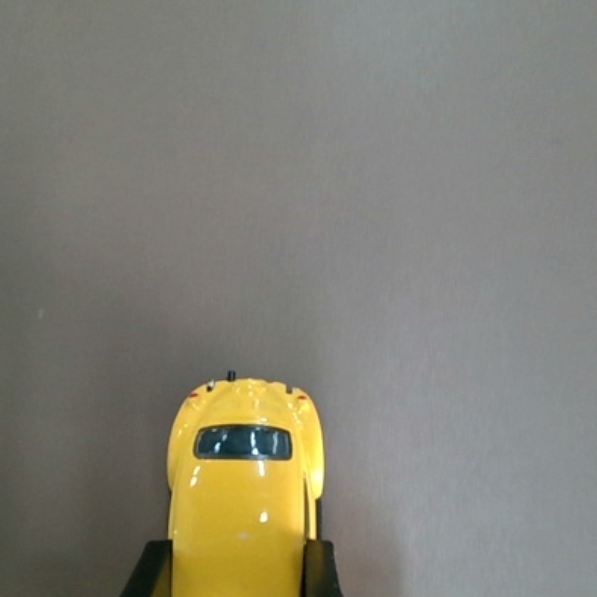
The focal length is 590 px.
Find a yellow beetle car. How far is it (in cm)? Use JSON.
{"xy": [247, 440], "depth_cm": 14.6}
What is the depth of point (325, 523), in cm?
18.1
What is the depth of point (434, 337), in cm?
18.9
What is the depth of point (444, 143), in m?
0.200
